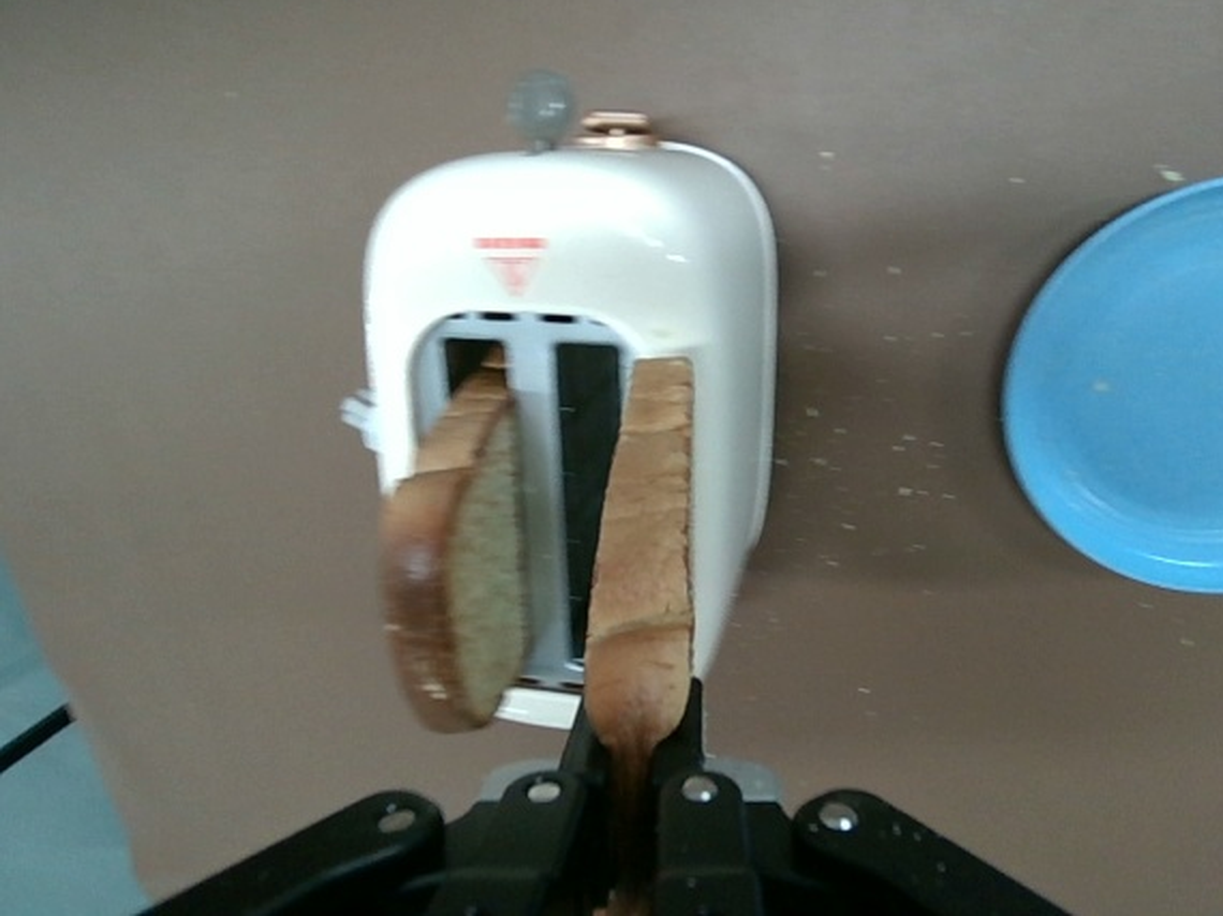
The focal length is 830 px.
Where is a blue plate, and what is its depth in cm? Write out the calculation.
Position in the image: (1189, 400)
Endpoints: (1188, 187), (1188, 588)
Apparent size = 588 - 187 = 401 px
Real size: about 19.1 cm
Depth = focal length * real size / apparent size = 830 * 19.1 / 401 = 39.5 cm
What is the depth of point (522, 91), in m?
0.283
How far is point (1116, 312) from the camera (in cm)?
38.7
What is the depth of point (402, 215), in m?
0.279
